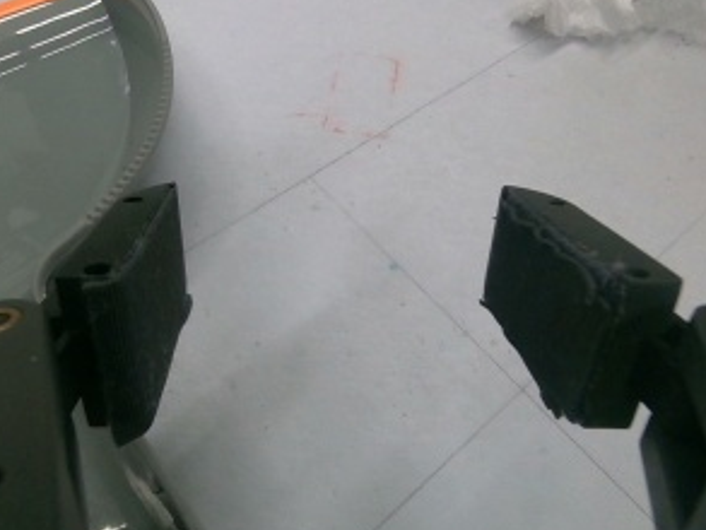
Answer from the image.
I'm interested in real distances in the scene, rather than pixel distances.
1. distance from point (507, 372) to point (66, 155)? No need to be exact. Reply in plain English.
16 centimeters
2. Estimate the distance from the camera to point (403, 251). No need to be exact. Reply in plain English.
Around 17 centimeters.
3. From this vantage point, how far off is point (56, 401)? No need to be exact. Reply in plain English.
I'd say 6 centimeters.
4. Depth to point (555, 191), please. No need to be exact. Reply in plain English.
Roughly 19 centimeters.
